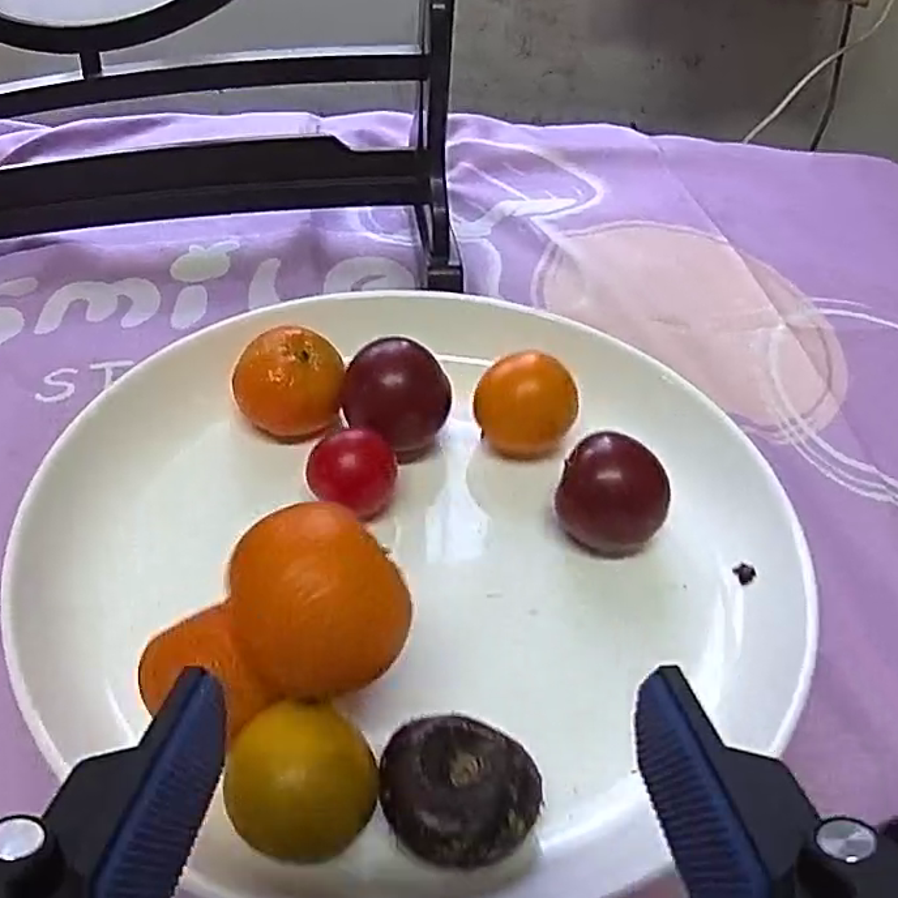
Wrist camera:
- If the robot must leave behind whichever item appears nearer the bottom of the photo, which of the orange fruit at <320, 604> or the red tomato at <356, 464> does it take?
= the red tomato
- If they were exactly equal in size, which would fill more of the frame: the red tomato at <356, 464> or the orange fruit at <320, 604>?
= the orange fruit
